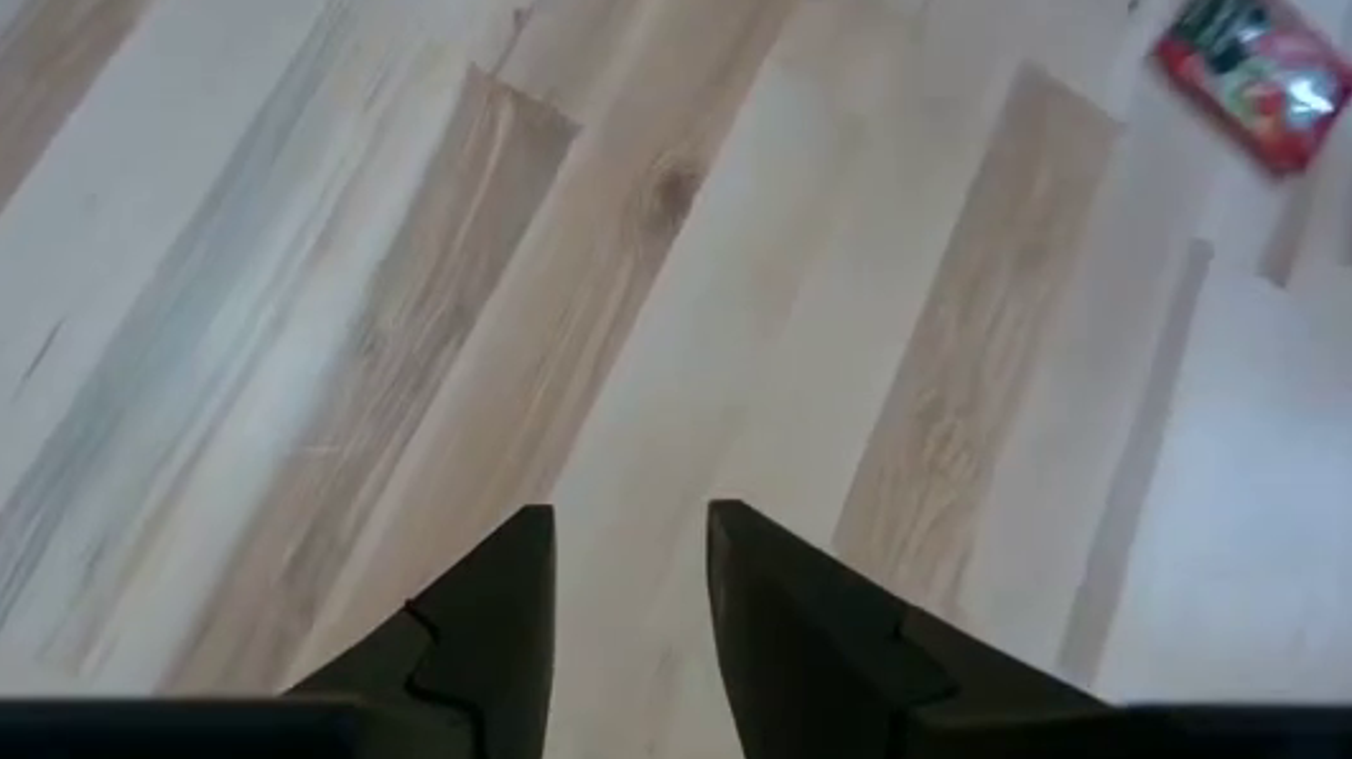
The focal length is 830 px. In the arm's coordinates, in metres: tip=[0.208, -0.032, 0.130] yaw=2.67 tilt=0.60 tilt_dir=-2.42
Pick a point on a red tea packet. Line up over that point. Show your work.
Red tea packet: pixel (1246, 57)
Going straight down, the gripper lands at: (482, 557)
Error right in the picture: about 0.294 m
Error up in the picture: about 0.194 m
Picture right, in the arm's axes = (cos(yaw), sin(yaw)) = (cos(2.67), sin(2.67)) = (-0.891, 0.454)
Picture up, in the arm's axes = (-sin(yaw), cos(yaw)) = (-0.454, -0.891)
Move = error right * picture right + error up * picture up = 0.294 * (-0.891, 0.454) + 0.194 * (-0.454, -0.891) = (-0.350, -0.039) m
Goal = tip + move = (0.208, -0.032) + (-0.350, -0.039) = (-0.142, -0.071) m
Length of the move = sqrt((-0.350)^2 + (-0.039)^2) = 0.352 m
Already lined up (within 0.02 m)? 0.352 >= 0.02, so no
